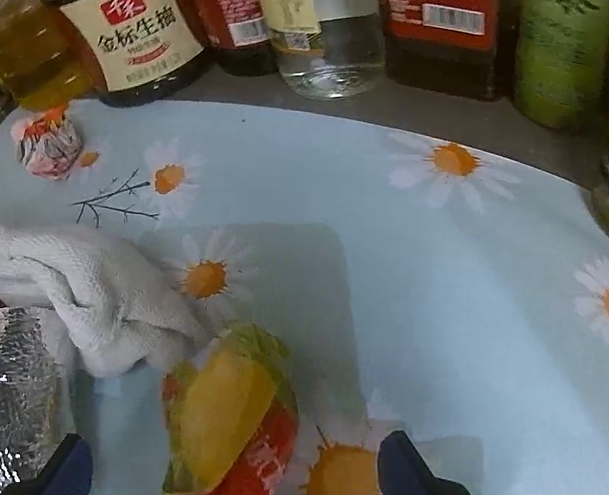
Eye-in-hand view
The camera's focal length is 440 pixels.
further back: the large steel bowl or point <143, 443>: large steel bowl not found
3D dist point <448, 306> to point <152, 296> (metres): 0.112
crumpled pink-and-white paper wad (x, y): <48, 140>
nearer of point <439, 444> and point <223, 18>: point <439, 444>
